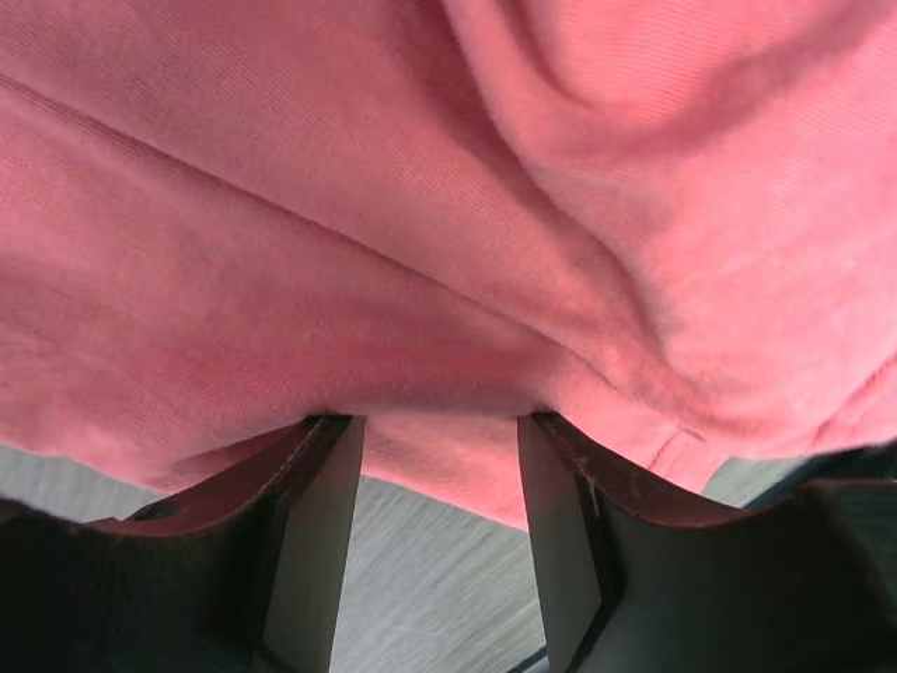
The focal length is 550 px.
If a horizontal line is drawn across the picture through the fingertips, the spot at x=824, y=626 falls below it.
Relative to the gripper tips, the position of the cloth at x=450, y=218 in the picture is higher.
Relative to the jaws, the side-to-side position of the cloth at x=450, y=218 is 0.3 cm right.
